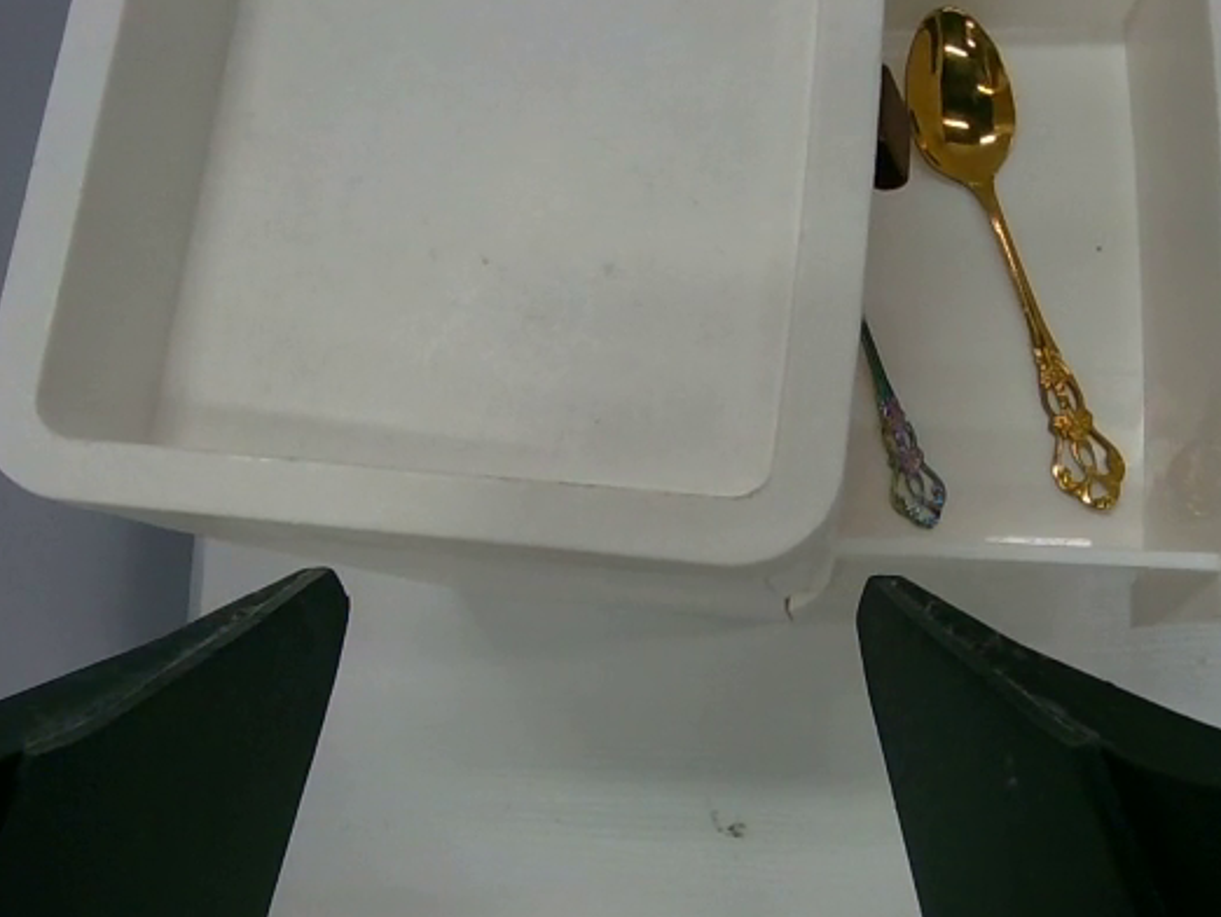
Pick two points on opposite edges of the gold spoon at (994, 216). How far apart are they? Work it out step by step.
Real size ≈ 20.3 cm
Edge pixels: (932, 11), (1081, 502)
Size in the image = √((1081 − 932)² + (502 − 11)²) = 513 px
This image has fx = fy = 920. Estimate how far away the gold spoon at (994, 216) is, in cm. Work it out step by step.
Depth = focal length × real size ÷ size in the image = 920 × 20.3 ÷ 513 = 36.4 cm
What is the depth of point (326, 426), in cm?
22.3
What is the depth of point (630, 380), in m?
0.211
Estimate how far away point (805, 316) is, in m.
0.200
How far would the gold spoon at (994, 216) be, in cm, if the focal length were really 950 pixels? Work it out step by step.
Depth = focal length × real size ÷ size in the image = 950 × 20.3 ÷ 513 = 37.6 cm
